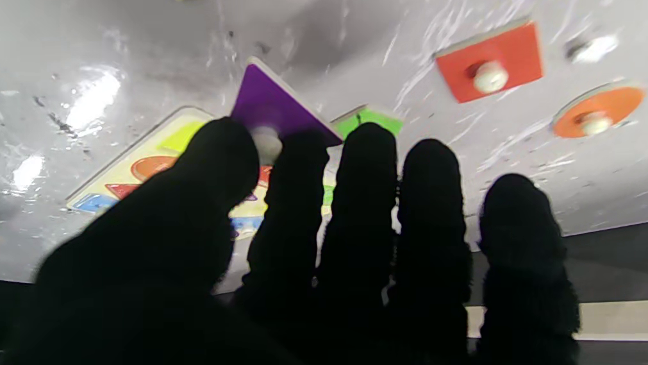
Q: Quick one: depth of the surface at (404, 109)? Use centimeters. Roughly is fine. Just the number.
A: 20
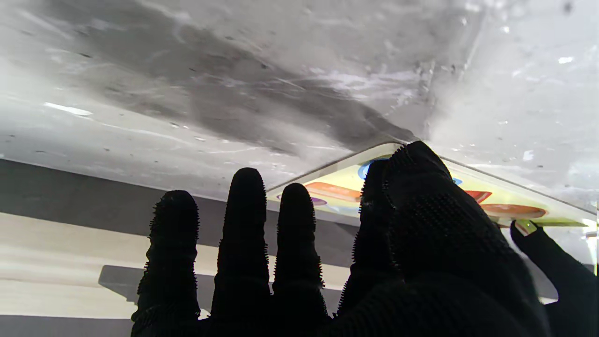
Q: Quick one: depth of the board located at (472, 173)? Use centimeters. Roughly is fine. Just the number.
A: 13
